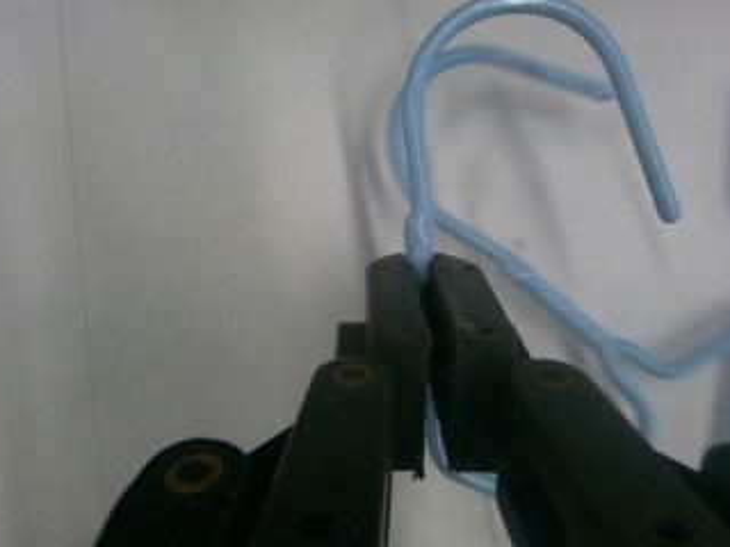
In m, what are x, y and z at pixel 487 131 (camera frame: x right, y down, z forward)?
(0.034, -0.040, 0.137)

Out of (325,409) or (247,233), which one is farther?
(247,233)

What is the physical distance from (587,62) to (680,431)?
0.352 feet

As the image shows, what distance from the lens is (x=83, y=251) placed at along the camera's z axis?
124 millimetres

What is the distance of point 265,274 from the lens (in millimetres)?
127

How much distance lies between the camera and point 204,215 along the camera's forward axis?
128 mm

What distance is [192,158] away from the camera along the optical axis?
0.129m

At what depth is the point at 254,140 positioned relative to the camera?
131 millimetres

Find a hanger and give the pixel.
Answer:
(628, 110)

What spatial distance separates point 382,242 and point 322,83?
1.83 inches

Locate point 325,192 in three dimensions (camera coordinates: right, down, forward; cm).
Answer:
(-1.0, -2.1, 13.1)

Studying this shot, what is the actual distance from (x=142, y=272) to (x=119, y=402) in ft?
0.105

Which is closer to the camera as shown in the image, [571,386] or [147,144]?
[571,386]

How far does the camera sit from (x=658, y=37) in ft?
0.478

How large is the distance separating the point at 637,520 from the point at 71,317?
0.124 m

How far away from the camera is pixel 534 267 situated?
134 mm

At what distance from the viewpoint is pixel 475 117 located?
138mm
